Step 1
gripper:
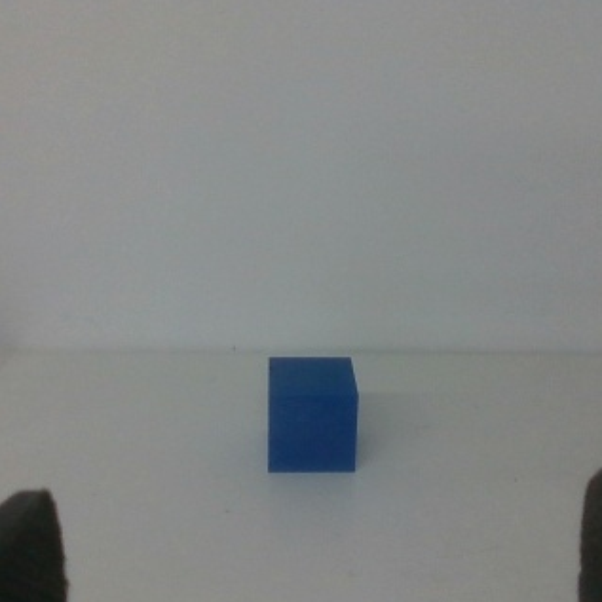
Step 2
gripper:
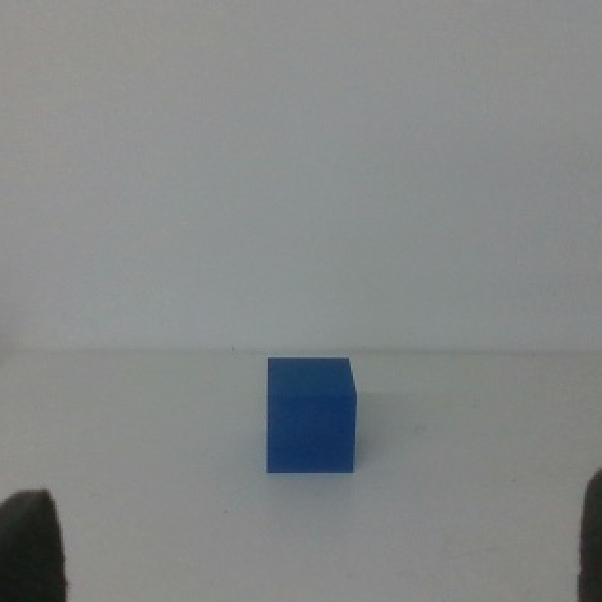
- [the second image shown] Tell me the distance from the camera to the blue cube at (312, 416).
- It's about 478 mm away.
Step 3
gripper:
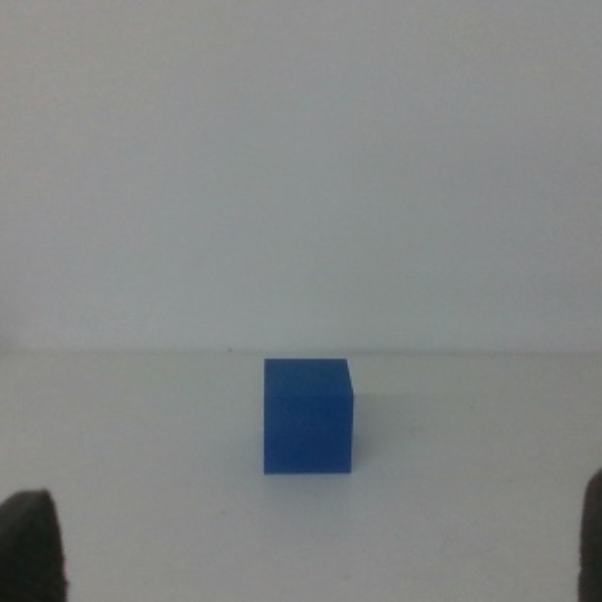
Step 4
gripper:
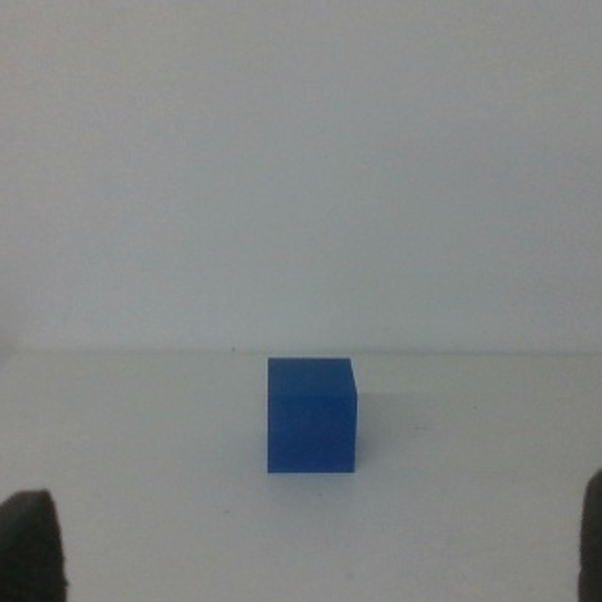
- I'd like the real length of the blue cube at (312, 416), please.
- Estimated 68 mm.
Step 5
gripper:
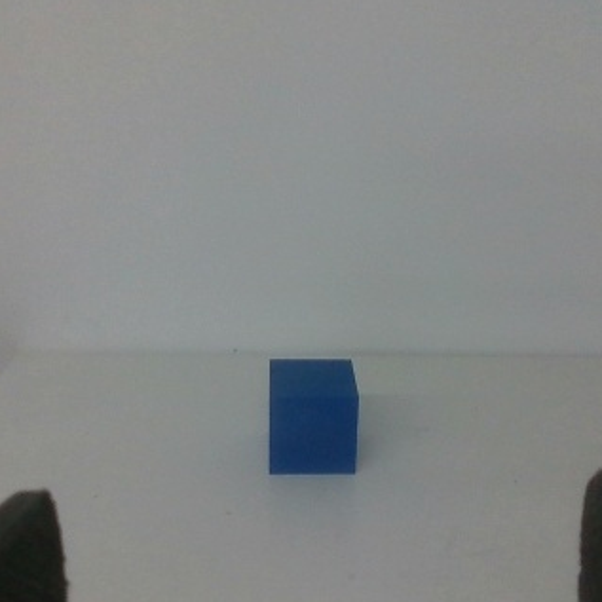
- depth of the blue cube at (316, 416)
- Around 478 mm.
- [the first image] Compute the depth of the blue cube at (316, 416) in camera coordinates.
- The camera is 479 mm from the blue cube at (316, 416).
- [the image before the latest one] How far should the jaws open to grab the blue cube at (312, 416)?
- Best guess: 49 mm.
